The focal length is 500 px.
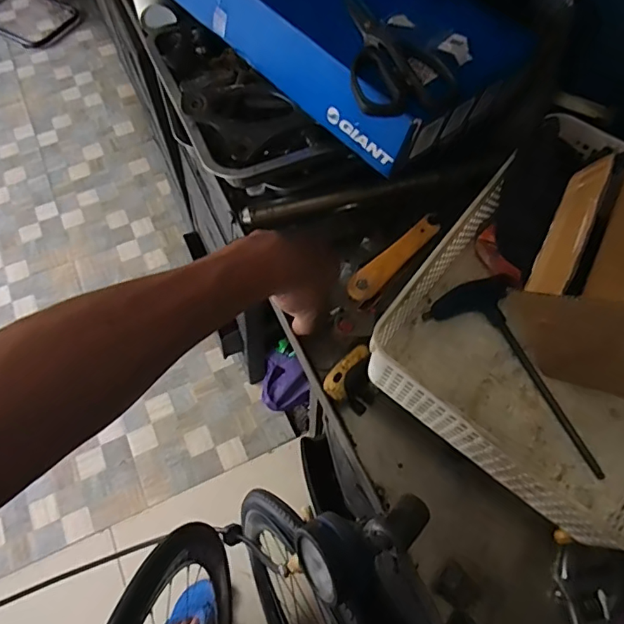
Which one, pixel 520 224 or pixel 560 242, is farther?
pixel 520 224

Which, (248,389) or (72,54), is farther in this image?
(72,54)

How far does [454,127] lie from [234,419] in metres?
1.060

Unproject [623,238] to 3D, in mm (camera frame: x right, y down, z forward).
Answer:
(232, -55, 374)

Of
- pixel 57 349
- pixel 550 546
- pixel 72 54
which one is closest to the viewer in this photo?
pixel 57 349

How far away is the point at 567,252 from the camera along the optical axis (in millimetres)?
376

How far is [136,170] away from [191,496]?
3.616ft

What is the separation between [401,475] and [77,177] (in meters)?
1.654

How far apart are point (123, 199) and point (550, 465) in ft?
5.159

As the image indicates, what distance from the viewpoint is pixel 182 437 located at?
1316mm

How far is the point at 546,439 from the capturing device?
434 millimetres

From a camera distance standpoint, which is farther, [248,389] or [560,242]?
[248,389]

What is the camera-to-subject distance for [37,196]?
165.4 cm

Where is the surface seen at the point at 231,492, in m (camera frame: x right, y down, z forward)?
(-0.203, 0.454, 1.260)

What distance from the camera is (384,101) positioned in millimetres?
394

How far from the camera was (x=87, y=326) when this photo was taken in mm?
285

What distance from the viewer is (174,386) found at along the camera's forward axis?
4.514 ft

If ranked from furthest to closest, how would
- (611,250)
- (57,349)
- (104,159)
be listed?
(104,159) > (611,250) > (57,349)

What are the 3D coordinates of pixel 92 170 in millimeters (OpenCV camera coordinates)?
(-757, -490, 1731)

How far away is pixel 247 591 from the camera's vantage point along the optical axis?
1135mm

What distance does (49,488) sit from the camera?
123.7 cm

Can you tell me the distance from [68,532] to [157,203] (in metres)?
0.996

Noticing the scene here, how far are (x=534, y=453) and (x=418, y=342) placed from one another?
0.444 ft
